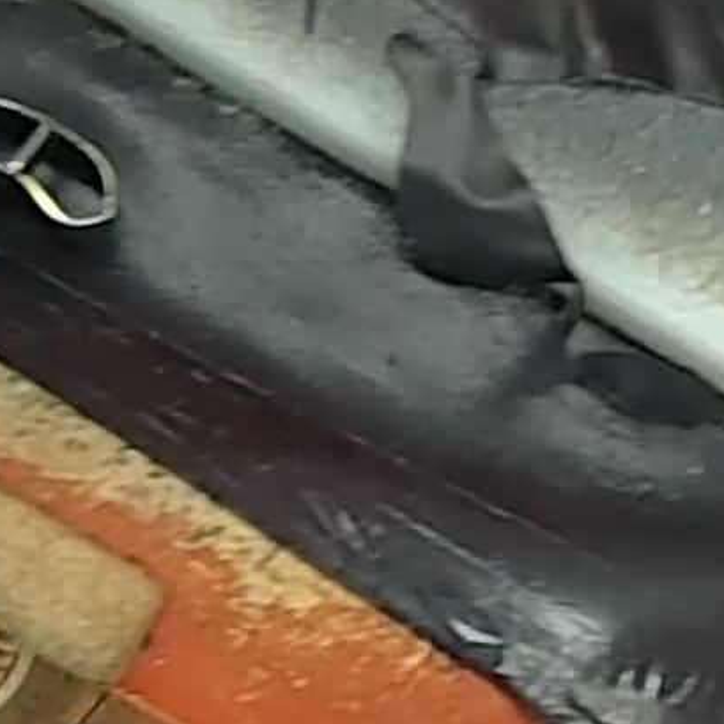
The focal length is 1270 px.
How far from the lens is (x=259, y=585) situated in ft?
1.587

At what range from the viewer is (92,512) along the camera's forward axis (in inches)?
18.92

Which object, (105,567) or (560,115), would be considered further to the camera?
(560,115)

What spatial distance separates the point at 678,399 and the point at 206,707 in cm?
22.2

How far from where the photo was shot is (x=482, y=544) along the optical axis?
19.27 inches

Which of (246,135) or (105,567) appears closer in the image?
(105,567)

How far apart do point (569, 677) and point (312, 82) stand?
9.70 inches

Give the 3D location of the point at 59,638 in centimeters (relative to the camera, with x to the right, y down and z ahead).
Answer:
(-10.2, 9.2, 43.9)

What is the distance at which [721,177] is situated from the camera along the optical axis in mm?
506

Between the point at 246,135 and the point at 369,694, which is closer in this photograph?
the point at 369,694

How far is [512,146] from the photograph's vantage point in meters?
0.496

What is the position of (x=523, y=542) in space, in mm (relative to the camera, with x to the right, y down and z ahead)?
(61, 68, 492)

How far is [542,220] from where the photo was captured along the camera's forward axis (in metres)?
0.497

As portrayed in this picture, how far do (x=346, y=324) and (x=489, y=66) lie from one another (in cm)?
12.0

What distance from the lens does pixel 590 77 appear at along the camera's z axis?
500mm

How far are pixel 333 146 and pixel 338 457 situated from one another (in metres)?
0.127

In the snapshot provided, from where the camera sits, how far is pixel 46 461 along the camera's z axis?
19.00 inches

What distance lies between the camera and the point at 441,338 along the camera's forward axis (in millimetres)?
522

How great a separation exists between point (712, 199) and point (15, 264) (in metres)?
0.278

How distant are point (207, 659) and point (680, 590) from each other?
0.598 ft

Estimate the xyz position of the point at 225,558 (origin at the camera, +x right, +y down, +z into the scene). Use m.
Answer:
(-0.051, 0.073, 0.484)
